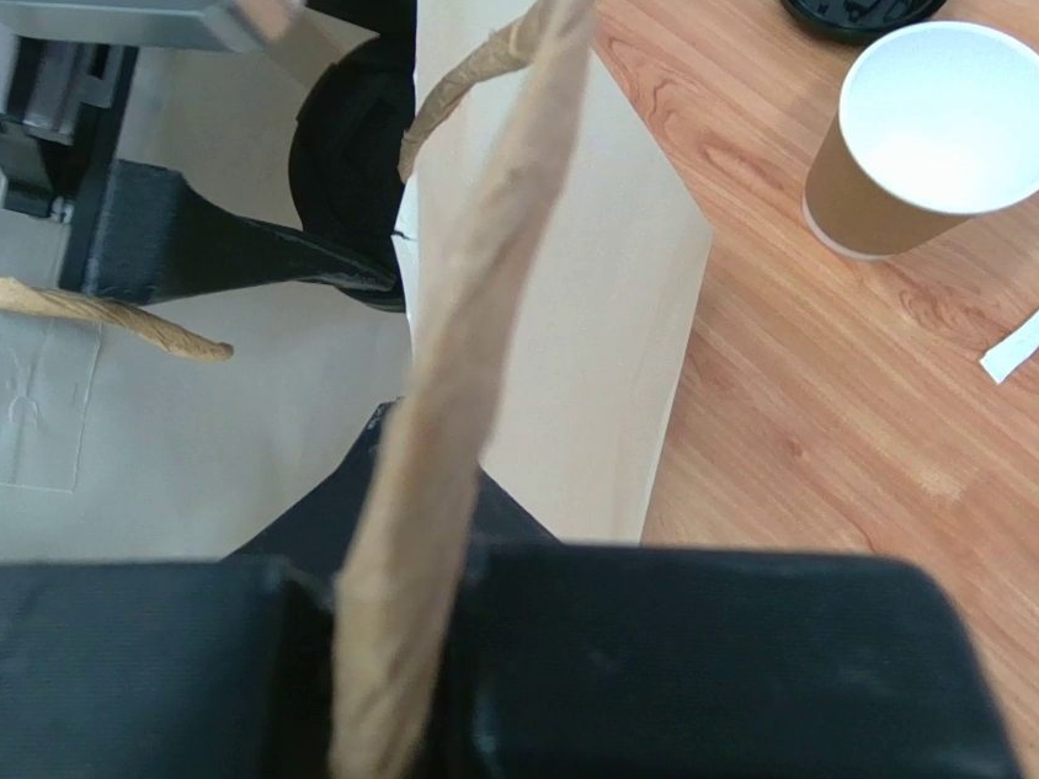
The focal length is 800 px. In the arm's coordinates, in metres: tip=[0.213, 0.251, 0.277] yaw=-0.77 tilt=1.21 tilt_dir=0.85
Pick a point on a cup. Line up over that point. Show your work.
Cup: pixel (947, 140)
Where the gripper would land: (477, 534)
Offset right in the picture ≈ 0.205 m
Offset up in the picture ≈ 0.148 m
Picture right, in the arm's axes = (cos(yaw), sin(yaw)) = (cos(-0.77), sin(-0.77)) = (0.718, -0.696)
Picture up, in the arm's axes = (-sin(yaw), cos(yaw)) = (0.696, 0.718)
Move = offset right · picture right + offset up · picture up = 0.205 · (0.718, -0.696) + 0.148 · (0.696, 0.718) = (0.250, -0.036) m
New position = tip + move = (0.213, 0.251) + (0.250, -0.036) = (0.463, 0.215) m
Distance to move = √(0.250² + (-0.036)²) = 0.253 m
Lined up already (within 0.02 m)? 0.253 ≥ 0.02, so no
